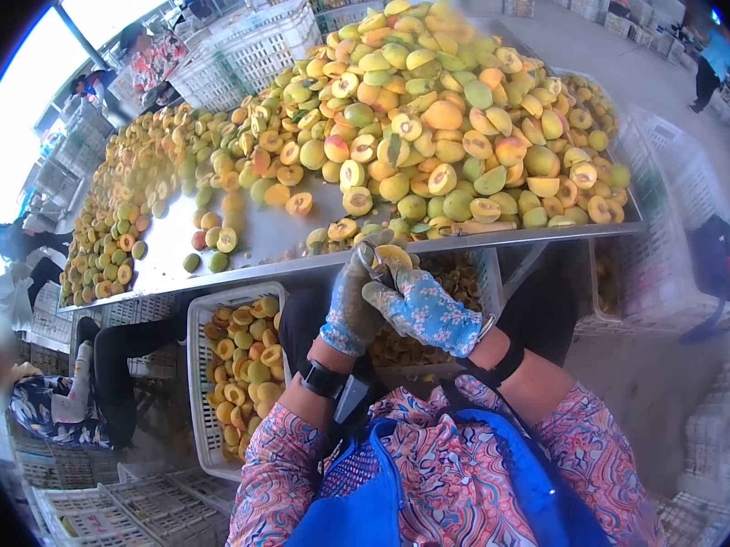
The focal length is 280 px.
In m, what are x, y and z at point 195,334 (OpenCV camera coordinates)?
(-0.518, 0.178, 0.725)

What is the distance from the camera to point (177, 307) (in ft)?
3.440

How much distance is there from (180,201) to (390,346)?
788mm

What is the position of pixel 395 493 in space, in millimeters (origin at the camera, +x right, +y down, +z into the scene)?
(21, 171, 168)

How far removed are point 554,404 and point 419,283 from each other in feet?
0.719

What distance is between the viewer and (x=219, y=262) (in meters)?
0.597

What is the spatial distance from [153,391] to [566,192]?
165.3 centimetres

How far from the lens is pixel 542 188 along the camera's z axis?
1.394ft

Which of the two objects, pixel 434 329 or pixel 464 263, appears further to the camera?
pixel 464 263

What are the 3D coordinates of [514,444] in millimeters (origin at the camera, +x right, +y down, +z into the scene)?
(124, 144, 179)

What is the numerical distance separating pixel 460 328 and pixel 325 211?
0.398 meters

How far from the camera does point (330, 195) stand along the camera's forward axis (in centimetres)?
59.9

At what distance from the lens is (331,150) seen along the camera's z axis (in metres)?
0.543

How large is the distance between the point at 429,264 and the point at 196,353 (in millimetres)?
761

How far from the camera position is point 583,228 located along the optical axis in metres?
0.394

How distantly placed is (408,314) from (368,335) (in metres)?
0.086

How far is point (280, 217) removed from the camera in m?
0.611

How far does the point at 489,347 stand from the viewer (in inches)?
10.78

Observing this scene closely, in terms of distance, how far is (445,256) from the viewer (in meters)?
0.832
